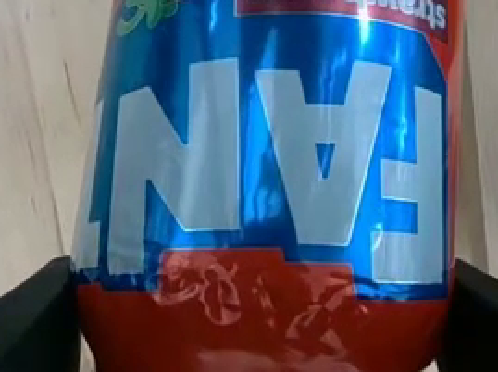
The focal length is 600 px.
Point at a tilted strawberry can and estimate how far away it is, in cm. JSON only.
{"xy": [265, 136], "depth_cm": 8.3}
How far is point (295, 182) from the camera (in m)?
0.082
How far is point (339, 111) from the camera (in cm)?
8.4
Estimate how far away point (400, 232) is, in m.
0.084
